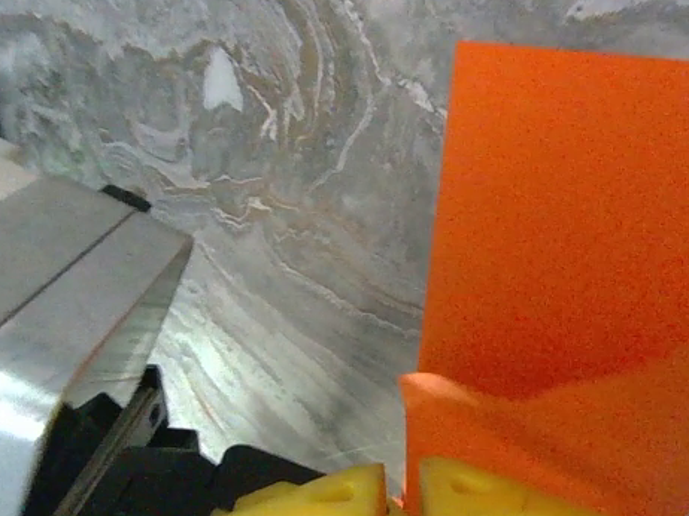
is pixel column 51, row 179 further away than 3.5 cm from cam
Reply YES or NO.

YES

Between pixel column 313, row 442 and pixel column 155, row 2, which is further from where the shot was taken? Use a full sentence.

Checking pixel column 155, row 2 against pixel column 313, row 442, the farther from the camera turns out to be pixel column 155, row 2.

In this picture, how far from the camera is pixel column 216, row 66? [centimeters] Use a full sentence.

The range from the camera to pixel column 216, row 66 is 17.2 cm.

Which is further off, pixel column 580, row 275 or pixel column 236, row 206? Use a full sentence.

Between pixel column 580, row 275 and pixel column 236, row 206, the object deeper in the scene is pixel column 236, row 206.

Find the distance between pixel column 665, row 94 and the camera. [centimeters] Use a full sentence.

The camera is separated from pixel column 665, row 94 by 7.9 cm.

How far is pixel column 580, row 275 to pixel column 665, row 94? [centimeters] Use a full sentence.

Between pixel column 580, row 275 and pixel column 665, row 94, the distance is 3.0 cm.

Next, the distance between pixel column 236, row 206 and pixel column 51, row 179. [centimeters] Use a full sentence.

Measured in 3D, the distance from pixel column 236, row 206 to pixel column 51, row 179 is 8.9 cm.

